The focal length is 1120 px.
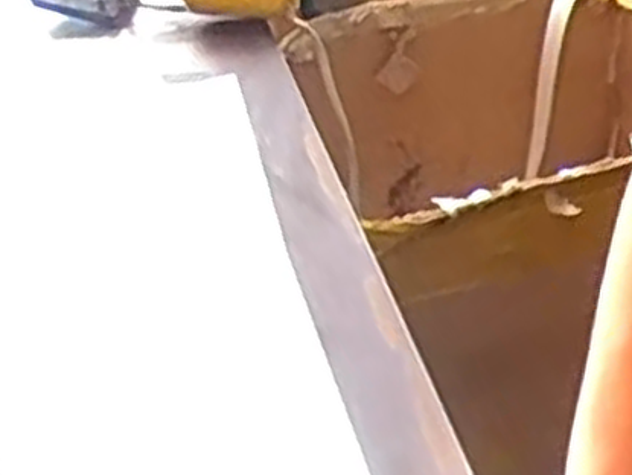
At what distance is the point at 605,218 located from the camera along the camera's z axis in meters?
1.206

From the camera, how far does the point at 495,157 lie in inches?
68.04

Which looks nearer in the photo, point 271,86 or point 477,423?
point 271,86

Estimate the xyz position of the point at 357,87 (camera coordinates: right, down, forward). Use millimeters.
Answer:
(55, -200, 1489)

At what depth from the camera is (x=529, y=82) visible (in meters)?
1.636

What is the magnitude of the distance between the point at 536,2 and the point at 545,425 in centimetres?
58.1

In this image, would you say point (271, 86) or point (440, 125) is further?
point (440, 125)

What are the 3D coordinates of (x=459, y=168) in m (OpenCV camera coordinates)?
(0.219, -0.106, 1.705)

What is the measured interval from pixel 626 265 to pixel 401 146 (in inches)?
47.45

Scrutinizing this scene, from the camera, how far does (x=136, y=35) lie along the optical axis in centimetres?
106.9

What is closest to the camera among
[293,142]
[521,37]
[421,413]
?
[421,413]

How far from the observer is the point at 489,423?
49.62 inches

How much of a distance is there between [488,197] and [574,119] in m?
0.493

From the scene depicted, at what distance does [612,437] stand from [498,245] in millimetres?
786

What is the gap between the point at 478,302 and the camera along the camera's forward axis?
3.982ft

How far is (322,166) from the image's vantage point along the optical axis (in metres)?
0.864

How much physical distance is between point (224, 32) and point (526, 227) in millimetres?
388

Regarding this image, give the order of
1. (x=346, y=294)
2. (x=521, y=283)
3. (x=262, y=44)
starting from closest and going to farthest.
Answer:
(x=346, y=294) < (x=262, y=44) < (x=521, y=283)

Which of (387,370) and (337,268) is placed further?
(337,268)

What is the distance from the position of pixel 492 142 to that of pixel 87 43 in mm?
790

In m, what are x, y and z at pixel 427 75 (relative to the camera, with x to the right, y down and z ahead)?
(0.149, -0.218, 1.496)

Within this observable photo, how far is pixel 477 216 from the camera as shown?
116.6cm

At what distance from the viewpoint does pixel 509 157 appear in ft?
5.720
